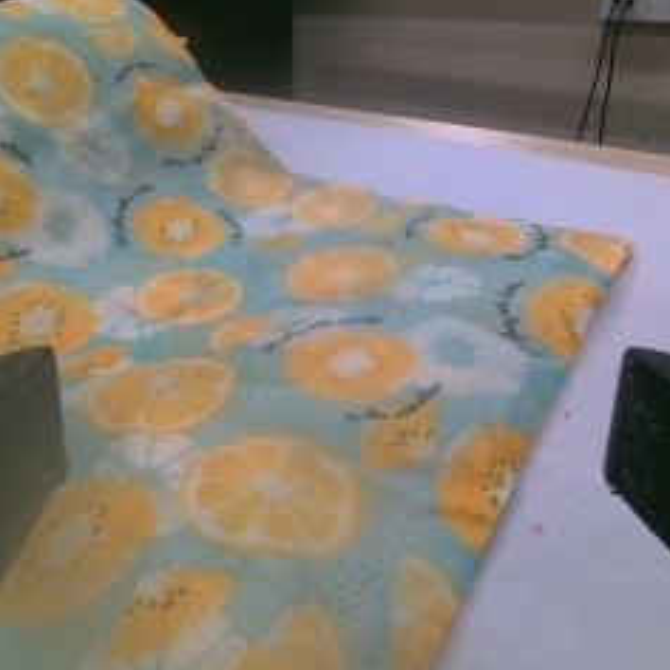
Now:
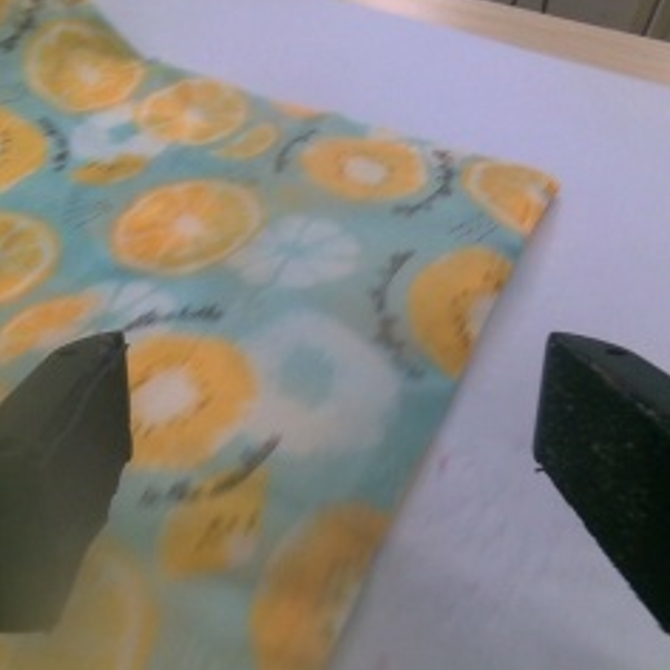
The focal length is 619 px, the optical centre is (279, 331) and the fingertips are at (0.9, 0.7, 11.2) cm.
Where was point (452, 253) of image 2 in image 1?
[555, 280]
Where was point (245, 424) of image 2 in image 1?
[413, 377]
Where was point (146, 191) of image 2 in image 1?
[306, 254]
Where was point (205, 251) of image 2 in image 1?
[358, 288]
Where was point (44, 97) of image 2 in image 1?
[220, 197]
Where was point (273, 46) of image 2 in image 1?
[389, 165]
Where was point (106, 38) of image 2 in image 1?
[264, 158]
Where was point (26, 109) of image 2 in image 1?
[209, 204]
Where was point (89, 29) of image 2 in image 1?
[252, 152]
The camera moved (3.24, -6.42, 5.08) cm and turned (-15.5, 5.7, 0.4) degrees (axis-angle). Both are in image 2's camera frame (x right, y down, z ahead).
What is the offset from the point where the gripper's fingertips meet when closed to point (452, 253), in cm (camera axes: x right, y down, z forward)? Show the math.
Match in image 1: (555, 280)
Lens distortion: small
Without the rotation = (555, 280) rotated by (15.5, -5.7, -0.4) degrees = (497, 107)
Parallax in y = 107 - 253 = -146 px
Pixels from centre = 107 - 331 = -224 px
Depth = (focal length * move down - pixels from centre * move ahead) / parallax = (619 * (-6.42) - (-224) * 5.08) / (-146) = (-3973.98 - (-1137.92)) / (-146) = -2836.06 / (-146) = 19.4 cm
Right of the camera = (x - centre x) * depth / focal length = (452 - 279) * 19.4 / 619 = 5.4 cm
Down from the camera = (y - centre y) * depth / focal length = (253 - 331) * 19.4 / 619 = -2.4 cm
Offset = (right, down, depth) - fingertips = (5.4, -2.4, 19.4) - (0.9, 0.7, 11.2) = (4.5, -3.1, 8.2) cm
Is that point where the fingertips would close? no
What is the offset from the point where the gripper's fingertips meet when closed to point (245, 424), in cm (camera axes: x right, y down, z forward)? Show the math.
Match in image 1: (413, 377)
Lens distortion: small
Without the rotation = (413, 377) rotated by (15.5, -5.7, -0.4) degrees = (351, 208)
Parallax in y = 208 - 424 = -216 px
Pixels from centre = 208 - 331 = -123 px
Depth = (focal length * move down - pixels from centre * move ahead) / parallax = (619 * (-6.42) - (-123) * 5.08) / (-216) = (-3973.98 - (-624.84)) / (-216) = -3349.14 / (-216) = 15.5 cm
Right of the camera = (x - centre x) * depth / focal length = (245 - 279) * 15.5 / 619 = -0.9 cm
Down from the camera = (y - centre y) * depth / focal length = (424 - 331) * 15.5 / 619 = 2.3 cm
Offset = (right, down, depth) - fingertips = (-0.9, 2.3, 15.5) - (0.9, 0.7, 11.2) = (-1.8, 1.6, 4.3) cm
Is that point where the fingertips would close? no
